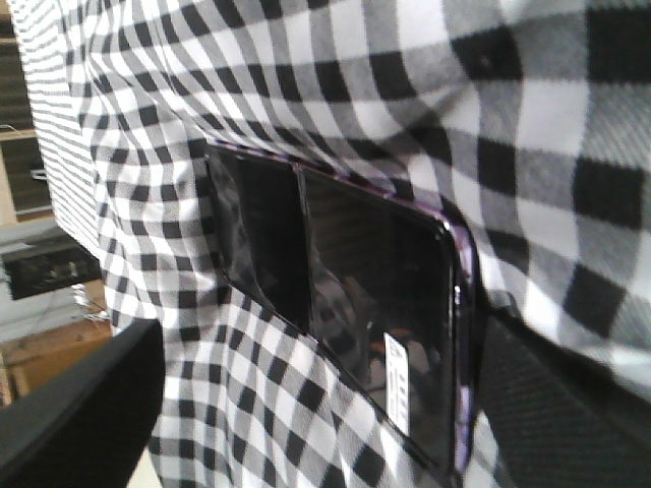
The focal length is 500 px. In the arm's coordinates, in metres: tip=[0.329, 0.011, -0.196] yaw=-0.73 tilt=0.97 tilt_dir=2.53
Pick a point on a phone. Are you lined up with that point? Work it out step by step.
Phone: pixel (366, 304)
Going straight down, the gripper lands at: (411, 317)
Gap right in the picture ≈ -0.022 m
Gap up in the picture ≈ -0.010 m (measured parallel to the ground, though from here the point appears above the landing spot)
Picture right, in the arm's axes = (cos(yaw), sin(yaw)) = (cos(-0.73), sin(-0.73)) = (0.745, -0.667)
Picture up, in the arm's axes = (-sin(yaw), cos(yaw)) = (0.667, 0.745)
Move = gap right × picture right + gap up × picture up = -0.022 × (0.745, -0.667) + (-0.010) × (0.667, 0.745) = (-0.023, 0.007) m
Target = tip + move = (0.329, 0.011) + (-0.023, 0.007) = (0.306, 0.018) m
Length of the move = √((-0.023)² + 0.007²) = 0.024 m
Lined up (within 0.02 m)? 0.024 ≥ 0.02, so no
